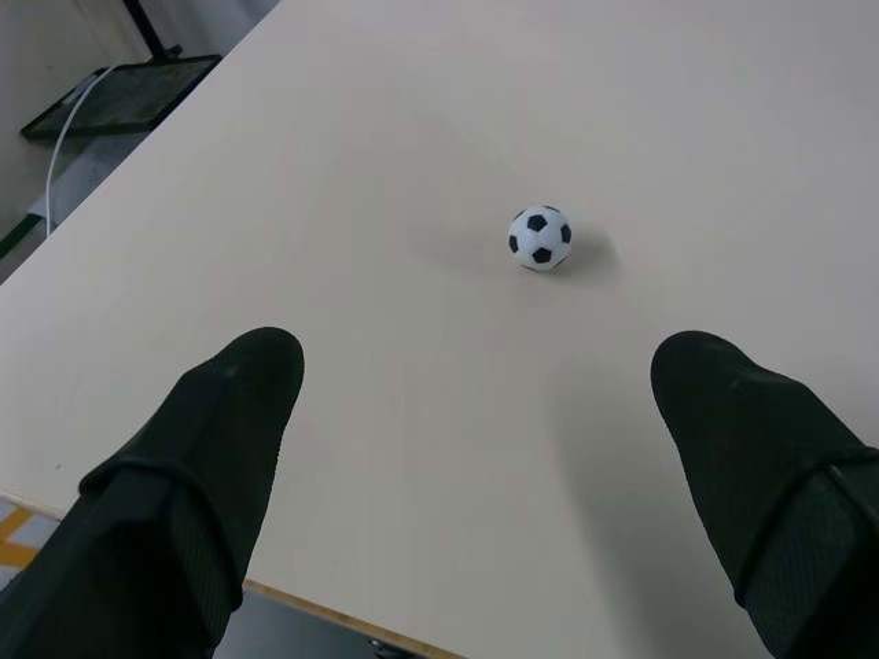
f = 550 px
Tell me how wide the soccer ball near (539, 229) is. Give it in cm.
2.2 centimeters.
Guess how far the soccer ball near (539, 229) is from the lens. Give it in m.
0.193 meters.
